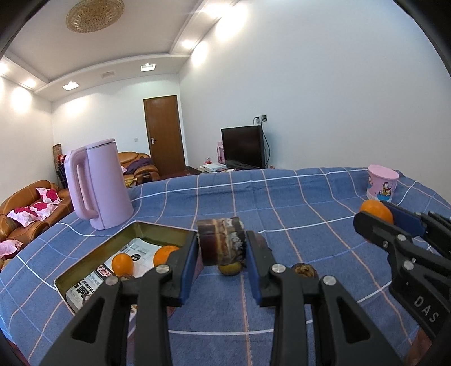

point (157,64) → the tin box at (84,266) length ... 4250 millimeters
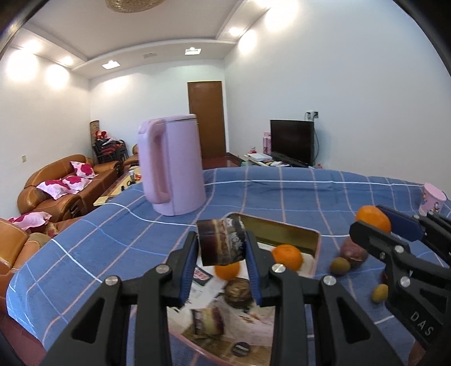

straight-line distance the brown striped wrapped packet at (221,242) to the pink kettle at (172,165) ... 262 millimeters
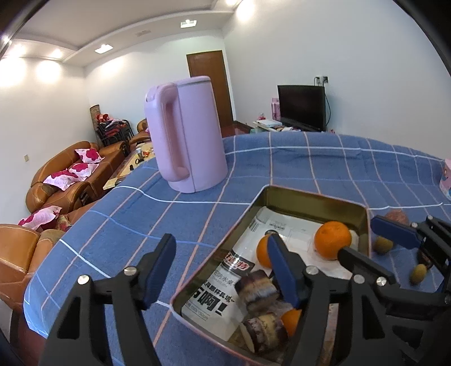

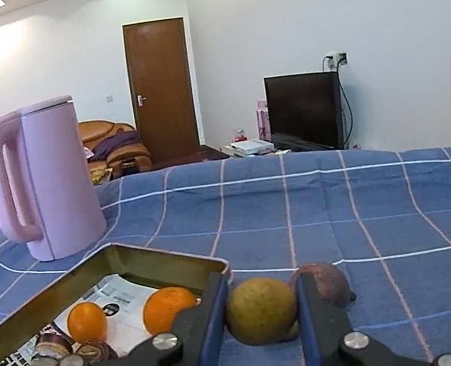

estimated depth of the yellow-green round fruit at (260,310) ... 96 millimeters
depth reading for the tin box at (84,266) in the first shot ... 181 millimeters
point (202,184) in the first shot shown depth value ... 448 millimeters
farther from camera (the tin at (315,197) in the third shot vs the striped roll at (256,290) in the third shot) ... the tin
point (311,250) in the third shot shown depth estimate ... 179 millimeters
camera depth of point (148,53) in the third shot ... 2763 millimeters
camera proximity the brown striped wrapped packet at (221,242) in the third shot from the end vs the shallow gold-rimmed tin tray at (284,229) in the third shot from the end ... the brown striped wrapped packet
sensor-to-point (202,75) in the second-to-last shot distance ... 3382 millimeters
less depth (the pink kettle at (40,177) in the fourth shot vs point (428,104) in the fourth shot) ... the pink kettle at (40,177) in the fourth shot
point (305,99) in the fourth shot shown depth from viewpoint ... 1775 millimeters
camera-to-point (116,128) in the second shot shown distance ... 3448 millimeters
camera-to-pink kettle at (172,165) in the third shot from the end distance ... 331 millimeters
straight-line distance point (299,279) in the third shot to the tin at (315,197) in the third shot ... 159 millimeters
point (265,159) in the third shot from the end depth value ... 2079 millimeters
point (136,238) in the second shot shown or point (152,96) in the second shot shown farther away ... point (152,96) in the second shot shown
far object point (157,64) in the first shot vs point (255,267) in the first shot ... point (157,64) in the first shot
